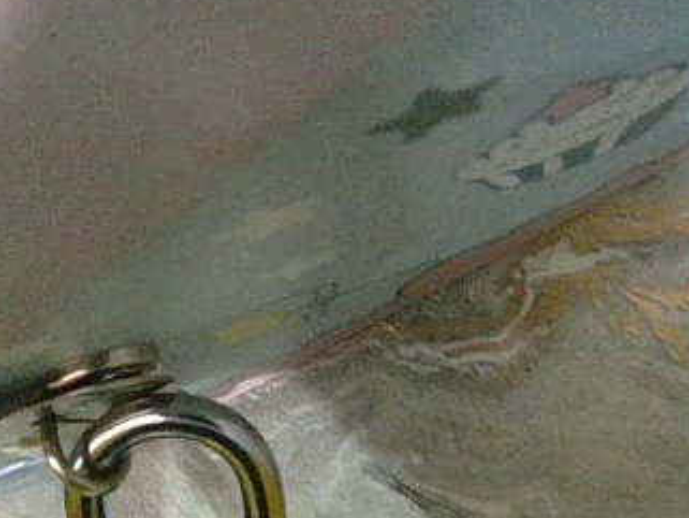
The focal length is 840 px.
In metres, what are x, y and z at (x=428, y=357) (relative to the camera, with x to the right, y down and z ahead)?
(0.010, 0.012, 0.104)

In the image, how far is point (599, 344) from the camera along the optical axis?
0.293 ft

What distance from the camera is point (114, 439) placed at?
76mm

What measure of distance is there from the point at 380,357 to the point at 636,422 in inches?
1.30

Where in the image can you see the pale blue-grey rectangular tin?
(226, 26)

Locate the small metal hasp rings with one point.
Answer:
[95, 390]

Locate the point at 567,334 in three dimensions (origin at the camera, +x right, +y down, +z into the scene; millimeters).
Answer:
(24, 8, 92)

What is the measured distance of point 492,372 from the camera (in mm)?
98

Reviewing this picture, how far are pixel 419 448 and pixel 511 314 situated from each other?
2.2 centimetres

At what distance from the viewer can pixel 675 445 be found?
0.279 ft

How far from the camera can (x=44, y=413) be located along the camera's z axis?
77mm

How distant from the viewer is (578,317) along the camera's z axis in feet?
0.298

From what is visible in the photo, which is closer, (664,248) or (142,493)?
(664,248)

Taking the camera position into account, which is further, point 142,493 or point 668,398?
point 142,493

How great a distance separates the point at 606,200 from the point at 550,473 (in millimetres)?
31

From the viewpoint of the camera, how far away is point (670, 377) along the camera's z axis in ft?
0.279

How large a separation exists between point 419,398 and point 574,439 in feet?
0.067

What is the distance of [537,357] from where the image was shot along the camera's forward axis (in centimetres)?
9.4

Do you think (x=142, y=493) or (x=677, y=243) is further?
(x=142, y=493)
